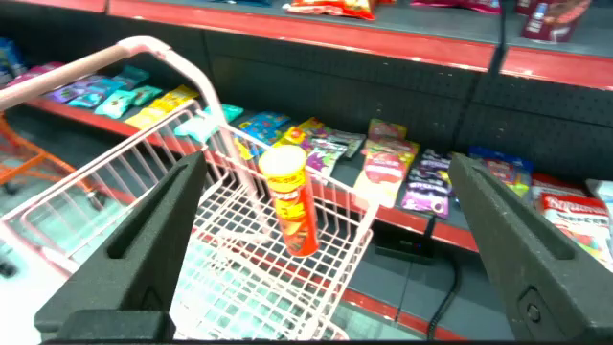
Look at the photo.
1. Find the true width of the red can. (Unit: mm)
62 millimeters wide.
2. Give the depth of the red can relative to the camera. (Unit: mm)
Estimated at 467 millimeters.
